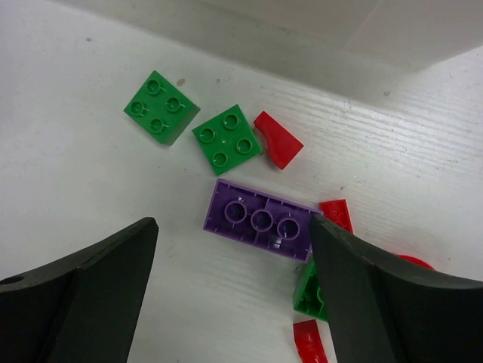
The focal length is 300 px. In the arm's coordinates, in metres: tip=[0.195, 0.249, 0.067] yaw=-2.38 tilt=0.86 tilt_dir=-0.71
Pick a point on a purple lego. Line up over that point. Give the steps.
Purple lego: pixel (255, 218)
Going straight down, the gripper lands at: (239, 215)
Gap right in the image ≈ 0.009 m
Gap up in the image ≈ -0.003 m
Image right, in the arm's axes = (cos(yaw), sin(yaw)) = (cos(-2.38), sin(-2.38)) = (-0.724, -0.690)
Image up, in the arm's axes = (-sin(yaw), cos(yaw)) = (0.690, -0.724)
Move = gap right * image right + gap up * image up = 0.009 * (-0.724, -0.690) + (-0.003) * (0.690, -0.724) = (-0.009, -0.004) m
Target = tip + move = (0.195, 0.249) + (-0.009, -0.004) = (0.186, 0.245) m
Distance to move = sqrt((-0.009)^2 + (-0.004)^2) = 0.010 m
Lined up before the move (within 0.02 m)? 0.010 < 0.02, so yes
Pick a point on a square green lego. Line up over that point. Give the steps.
Square green lego: pixel (160, 109)
Going straight down, the gripper lands at: (239, 215)
Gap right in the image ≈ -0.047 m
Gap up in the image ≈ 0.063 m
Image right, in the arm's axes = (cos(yaw), sin(yaw)) = (cos(-2.38), sin(-2.38)) = (-0.724, -0.690)
Image up, in the arm's axes = (-sin(yaw), cos(yaw)) = (0.690, -0.724)
Move = gap right * image right + gap up * image up = -0.047 * (-0.724, -0.690) + 0.063 * (0.690, -0.724) = (0.077, -0.013) m
Target = tip + move = (0.195, 0.249) + (0.077, -0.013) = (0.272, 0.236) m
Distance to move = sqrt(0.077^2 + (-0.013)^2) = 0.078 m
Lined up before the move (within 0.02 m)? 0.078 >= 0.02, so no
